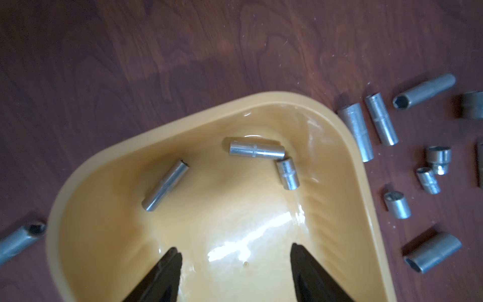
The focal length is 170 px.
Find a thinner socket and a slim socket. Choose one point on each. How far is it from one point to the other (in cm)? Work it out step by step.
Thinner socket: pixel (176, 171), depth ≈ 13.6 cm
Slim socket: pixel (267, 151), depth ≈ 14.4 cm
Offset across the image ≈ 7.6 cm
Depth offset = 14.4 - 13.6 = 0.8 cm
Total distance = √(offset across the image² + depth offset²) = √(7.6² + 0.8²) = 7.6 cm
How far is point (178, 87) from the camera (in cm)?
14.2
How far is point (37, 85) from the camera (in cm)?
13.2
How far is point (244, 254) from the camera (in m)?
0.157
